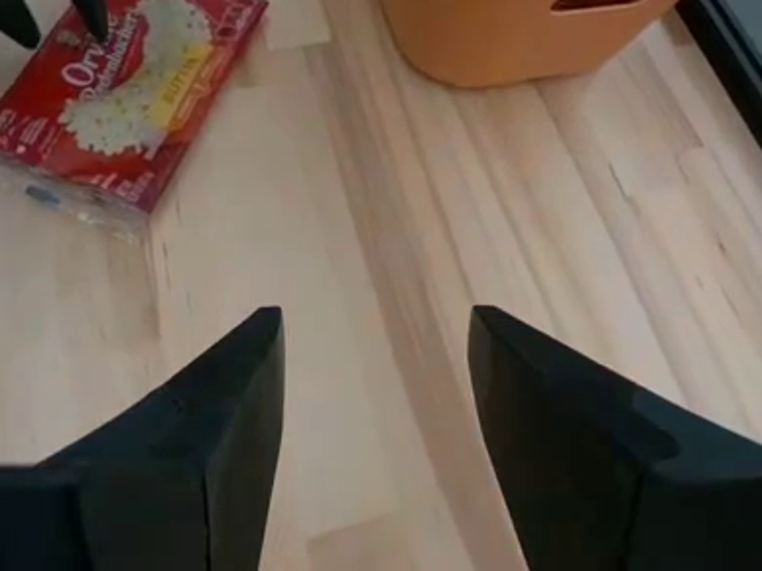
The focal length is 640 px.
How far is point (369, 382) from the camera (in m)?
0.315
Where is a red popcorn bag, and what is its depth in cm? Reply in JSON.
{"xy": [95, 121], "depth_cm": 33.5}
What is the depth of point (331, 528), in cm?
28.6
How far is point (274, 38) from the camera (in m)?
0.397
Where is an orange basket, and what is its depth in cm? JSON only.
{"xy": [483, 32], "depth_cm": 33.7}
